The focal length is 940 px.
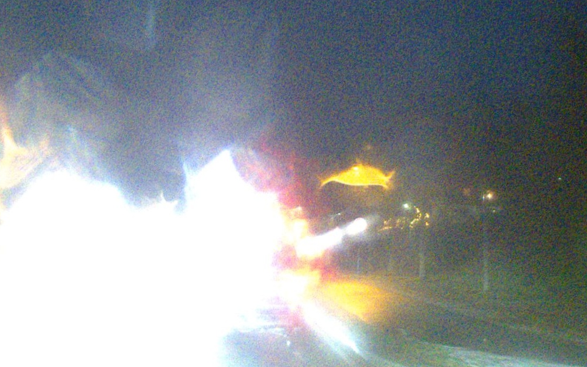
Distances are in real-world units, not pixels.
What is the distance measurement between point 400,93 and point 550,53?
25.0m

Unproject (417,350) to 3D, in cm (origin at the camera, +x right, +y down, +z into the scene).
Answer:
(171, 220, 1303)

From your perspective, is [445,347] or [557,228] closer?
[445,347]

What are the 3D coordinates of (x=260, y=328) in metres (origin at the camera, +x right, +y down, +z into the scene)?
(-0.46, 1.90, 12.87)

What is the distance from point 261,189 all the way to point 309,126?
32.2m

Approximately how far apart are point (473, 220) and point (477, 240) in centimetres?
62

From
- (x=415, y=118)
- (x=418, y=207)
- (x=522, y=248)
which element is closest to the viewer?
(x=522, y=248)

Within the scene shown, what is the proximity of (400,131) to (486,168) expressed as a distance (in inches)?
544

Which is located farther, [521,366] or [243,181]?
[243,181]

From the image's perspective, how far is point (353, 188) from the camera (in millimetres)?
45152

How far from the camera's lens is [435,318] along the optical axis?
19410 mm

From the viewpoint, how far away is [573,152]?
19477 mm

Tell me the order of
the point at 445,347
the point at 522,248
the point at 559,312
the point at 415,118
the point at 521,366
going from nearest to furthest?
the point at 521,366, the point at 445,347, the point at 559,312, the point at 522,248, the point at 415,118

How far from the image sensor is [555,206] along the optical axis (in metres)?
36.7

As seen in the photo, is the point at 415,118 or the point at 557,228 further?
the point at 415,118

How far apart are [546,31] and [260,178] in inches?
365

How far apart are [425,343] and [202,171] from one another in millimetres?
4071

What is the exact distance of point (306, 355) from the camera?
13.0 metres

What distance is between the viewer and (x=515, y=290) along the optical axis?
3049 cm

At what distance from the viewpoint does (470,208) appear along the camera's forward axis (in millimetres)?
30798

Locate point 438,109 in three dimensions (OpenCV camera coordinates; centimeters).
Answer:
(643, -314, 4260)

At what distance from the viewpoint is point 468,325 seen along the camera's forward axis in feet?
57.2

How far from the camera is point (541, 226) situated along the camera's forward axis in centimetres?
3620
